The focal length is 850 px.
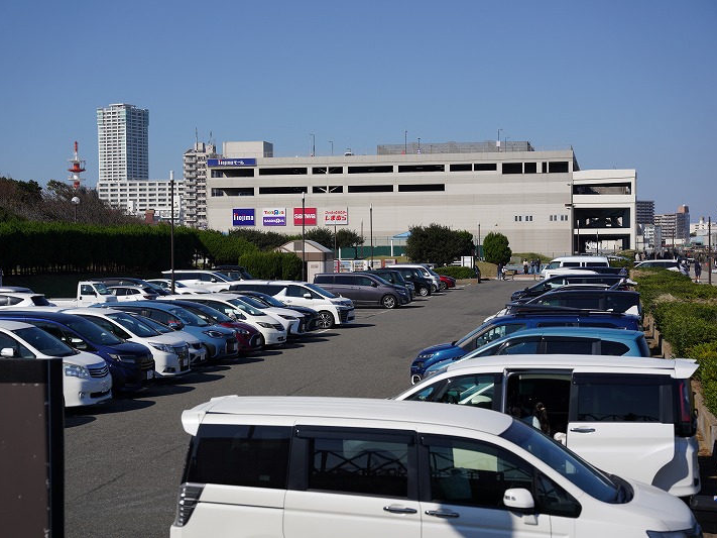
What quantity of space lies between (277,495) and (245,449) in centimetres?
40

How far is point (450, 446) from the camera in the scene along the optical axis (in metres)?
5.93

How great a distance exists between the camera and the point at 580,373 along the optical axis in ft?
27.9

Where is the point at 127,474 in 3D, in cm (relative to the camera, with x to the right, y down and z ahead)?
(-279, 248, 1023)

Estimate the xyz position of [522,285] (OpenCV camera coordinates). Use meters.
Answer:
(11.73, 1.15, 60.76)

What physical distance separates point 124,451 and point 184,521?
5.73 meters

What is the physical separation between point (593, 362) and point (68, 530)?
545 cm

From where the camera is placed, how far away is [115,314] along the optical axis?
1870cm

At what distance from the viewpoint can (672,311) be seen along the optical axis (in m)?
19.1

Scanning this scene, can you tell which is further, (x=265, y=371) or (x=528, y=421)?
(x=265, y=371)

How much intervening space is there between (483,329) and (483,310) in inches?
872

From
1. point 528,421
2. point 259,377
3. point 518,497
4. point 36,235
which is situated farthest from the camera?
point 36,235

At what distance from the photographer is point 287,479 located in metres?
6.01

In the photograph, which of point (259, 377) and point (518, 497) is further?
point (259, 377)

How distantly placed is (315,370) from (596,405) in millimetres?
11082

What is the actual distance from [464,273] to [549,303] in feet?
151

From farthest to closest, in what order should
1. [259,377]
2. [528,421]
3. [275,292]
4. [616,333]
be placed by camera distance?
[275,292] → [259,377] → [616,333] → [528,421]

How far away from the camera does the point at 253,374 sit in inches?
732

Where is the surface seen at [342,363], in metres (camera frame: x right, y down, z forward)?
(-0.38, 2.24, 20.06)

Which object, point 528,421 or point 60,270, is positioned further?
point 60,270

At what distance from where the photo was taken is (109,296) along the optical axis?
3008 centimetres

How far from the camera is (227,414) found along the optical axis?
6.26 metres

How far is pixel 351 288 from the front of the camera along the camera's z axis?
129 feet
